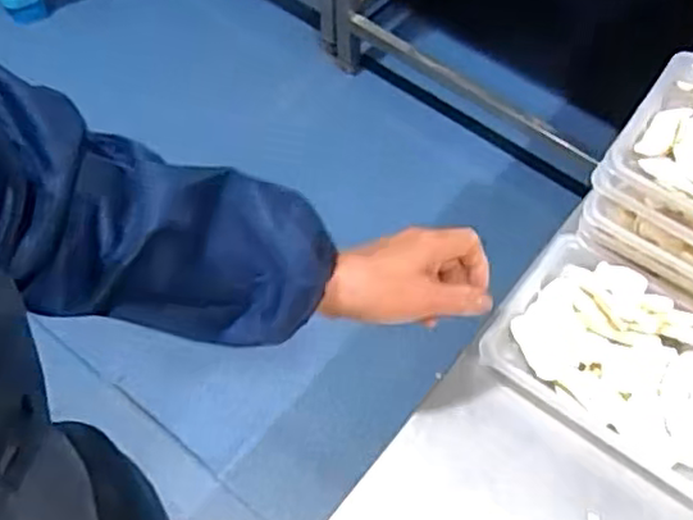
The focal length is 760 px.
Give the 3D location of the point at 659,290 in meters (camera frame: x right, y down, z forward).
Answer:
(0.253, 0.025, 0.600)

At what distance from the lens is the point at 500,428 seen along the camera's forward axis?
573 mm

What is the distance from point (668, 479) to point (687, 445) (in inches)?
1.20

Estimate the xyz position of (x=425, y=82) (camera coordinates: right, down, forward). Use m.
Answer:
(0.177, -0.396, 1.683)

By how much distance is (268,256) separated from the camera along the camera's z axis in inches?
17.46

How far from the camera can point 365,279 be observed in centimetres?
46.7

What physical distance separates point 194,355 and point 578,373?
89.5cm

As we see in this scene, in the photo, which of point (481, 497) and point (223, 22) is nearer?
point (481, 497)

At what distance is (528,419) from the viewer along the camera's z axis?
57.5 cm

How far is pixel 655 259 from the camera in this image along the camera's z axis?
1.897 ft

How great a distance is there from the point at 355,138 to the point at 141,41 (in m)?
0.61

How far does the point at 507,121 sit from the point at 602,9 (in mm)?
612

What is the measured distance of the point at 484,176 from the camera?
1.69m

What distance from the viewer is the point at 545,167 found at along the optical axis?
5.339 ft

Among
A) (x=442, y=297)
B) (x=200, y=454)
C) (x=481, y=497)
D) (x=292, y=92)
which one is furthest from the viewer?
(x=292, y=92)

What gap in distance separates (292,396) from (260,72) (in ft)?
2.90

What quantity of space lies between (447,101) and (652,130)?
1175mm

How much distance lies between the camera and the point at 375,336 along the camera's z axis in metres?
1.35

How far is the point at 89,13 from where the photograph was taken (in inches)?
76.89

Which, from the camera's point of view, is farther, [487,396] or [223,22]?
[223,22]

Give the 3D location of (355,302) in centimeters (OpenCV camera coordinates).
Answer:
(0.6, 2.6, 47.1)

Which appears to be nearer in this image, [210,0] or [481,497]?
[481,497]

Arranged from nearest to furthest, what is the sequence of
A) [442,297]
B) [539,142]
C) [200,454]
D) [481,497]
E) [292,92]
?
[442,297]
[481,497]
[200,454]
[539,142]
[292,92]
